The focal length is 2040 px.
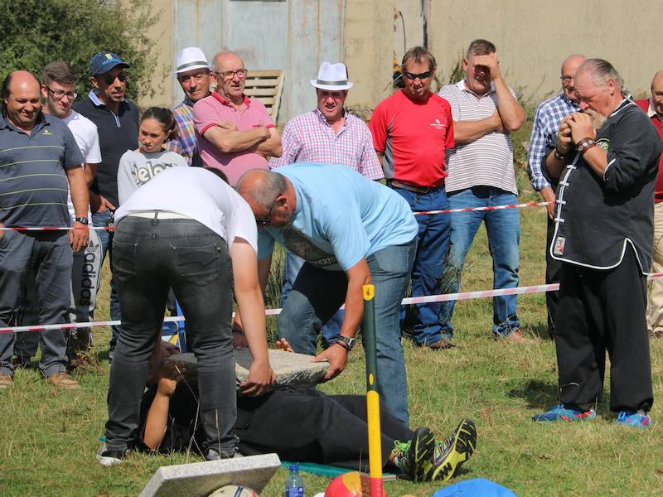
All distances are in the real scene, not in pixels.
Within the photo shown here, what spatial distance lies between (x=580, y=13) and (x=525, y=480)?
29346 millimetres

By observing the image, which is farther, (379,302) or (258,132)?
(258,132)

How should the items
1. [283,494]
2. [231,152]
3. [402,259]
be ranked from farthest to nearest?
[231,152] > [402,259] > [283,494]

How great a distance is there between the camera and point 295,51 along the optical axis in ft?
117

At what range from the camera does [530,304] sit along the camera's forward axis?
20.6 m

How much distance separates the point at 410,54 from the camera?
1746 cm

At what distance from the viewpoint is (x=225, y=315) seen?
10276 mm

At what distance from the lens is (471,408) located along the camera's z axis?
519 inches

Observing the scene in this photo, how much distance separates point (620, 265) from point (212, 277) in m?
3.07

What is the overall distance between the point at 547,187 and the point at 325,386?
3911 millimetres

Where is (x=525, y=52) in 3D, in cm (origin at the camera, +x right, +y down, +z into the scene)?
(367, -371, 3862)

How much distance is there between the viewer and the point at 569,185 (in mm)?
12346

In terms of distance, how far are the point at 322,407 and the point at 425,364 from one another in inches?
199

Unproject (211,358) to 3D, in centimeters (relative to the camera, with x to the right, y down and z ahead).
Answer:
(-60, 55, 1025)

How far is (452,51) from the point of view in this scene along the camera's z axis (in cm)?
3763

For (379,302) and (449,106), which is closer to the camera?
(379,302)

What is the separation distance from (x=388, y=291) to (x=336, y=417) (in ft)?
3.70

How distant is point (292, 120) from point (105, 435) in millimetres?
6561

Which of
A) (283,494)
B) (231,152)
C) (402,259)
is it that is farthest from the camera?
(231,152)

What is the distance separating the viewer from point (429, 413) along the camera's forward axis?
12748 mm

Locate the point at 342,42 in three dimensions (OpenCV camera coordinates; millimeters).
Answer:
(196, -3607, 35729)

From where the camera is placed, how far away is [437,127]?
1730cm
